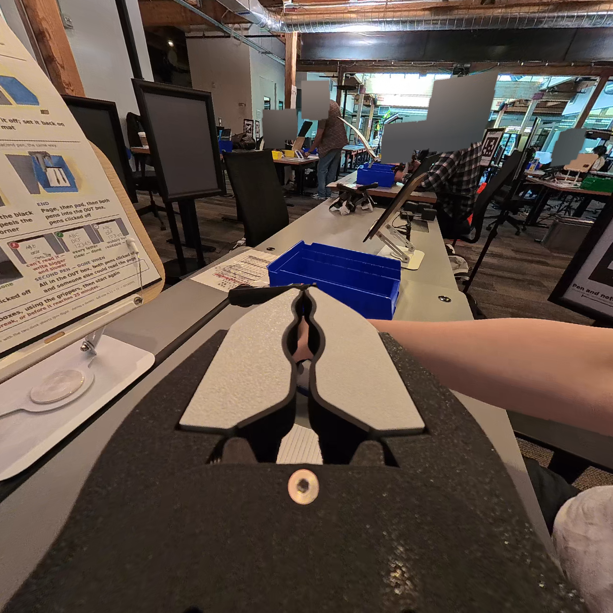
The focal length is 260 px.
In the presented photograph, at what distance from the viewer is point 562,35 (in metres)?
3.93

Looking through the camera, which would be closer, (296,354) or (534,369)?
(534,369)

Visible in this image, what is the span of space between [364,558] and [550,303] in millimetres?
2982

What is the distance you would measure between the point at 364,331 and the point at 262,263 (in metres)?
0.77

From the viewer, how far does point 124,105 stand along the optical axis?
4016 millimetres

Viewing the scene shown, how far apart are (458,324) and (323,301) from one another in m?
0.27

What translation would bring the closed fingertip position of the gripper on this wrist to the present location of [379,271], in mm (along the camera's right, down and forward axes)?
(196, -85, 547)

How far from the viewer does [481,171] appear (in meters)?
2.29

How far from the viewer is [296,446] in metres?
0.35

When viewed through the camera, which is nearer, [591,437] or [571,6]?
[591,437]

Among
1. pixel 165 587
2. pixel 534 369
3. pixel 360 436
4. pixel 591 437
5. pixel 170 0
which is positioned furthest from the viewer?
pixel 170 0

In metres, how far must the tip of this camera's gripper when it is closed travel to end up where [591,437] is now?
0.74

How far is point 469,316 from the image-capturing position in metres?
0.66

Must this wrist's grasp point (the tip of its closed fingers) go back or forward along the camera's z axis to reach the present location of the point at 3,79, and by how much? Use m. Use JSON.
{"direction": "forward", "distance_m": 0.134}

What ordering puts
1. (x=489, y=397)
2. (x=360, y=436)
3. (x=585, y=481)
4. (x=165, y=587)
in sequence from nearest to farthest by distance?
(x=165, y=587) → (x=360, y=436) → (x=489, y=397) → (x=585, y=481)

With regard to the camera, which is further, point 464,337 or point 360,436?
point 464,337

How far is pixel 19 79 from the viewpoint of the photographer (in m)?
0.29

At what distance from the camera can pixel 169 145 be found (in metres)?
0.79

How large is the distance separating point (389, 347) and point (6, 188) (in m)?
0.41

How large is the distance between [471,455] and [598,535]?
451mm

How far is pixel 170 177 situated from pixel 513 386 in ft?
3.26

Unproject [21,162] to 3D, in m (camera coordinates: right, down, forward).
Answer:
(-0.312, -0.158, 0.281)

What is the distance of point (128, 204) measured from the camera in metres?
0.38

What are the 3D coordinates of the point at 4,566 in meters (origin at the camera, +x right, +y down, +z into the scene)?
(-0.279, 0.240, 0.237)

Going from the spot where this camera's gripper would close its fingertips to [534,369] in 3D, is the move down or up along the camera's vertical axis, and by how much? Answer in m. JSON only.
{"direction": "down", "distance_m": 0.074}

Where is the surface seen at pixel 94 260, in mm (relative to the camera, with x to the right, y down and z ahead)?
(-277, -61, 336)

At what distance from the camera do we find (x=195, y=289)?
2.191ft
